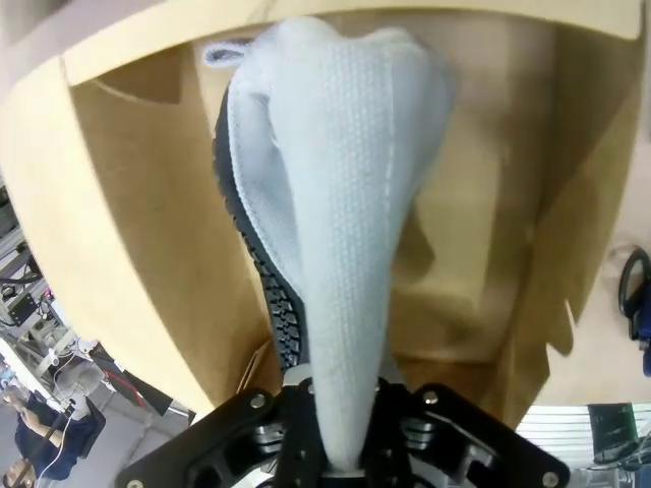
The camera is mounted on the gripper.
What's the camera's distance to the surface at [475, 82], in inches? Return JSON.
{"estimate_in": 5.8}
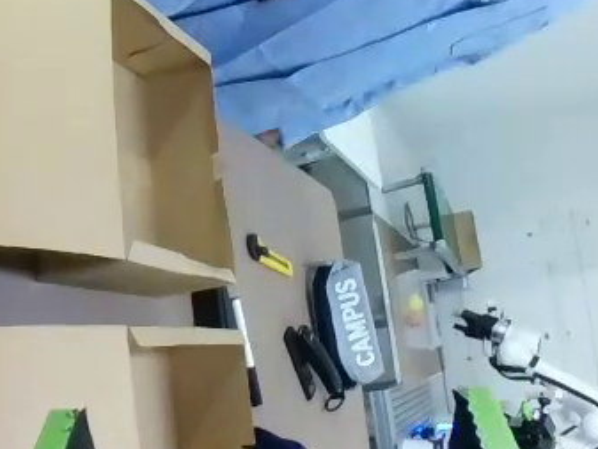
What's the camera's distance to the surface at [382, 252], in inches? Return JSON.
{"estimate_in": 83.1}
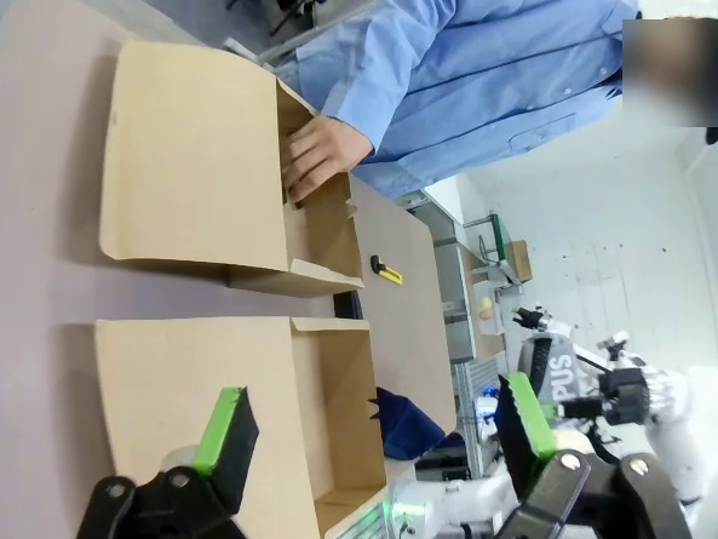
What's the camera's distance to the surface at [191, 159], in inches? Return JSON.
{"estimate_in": 14.8}
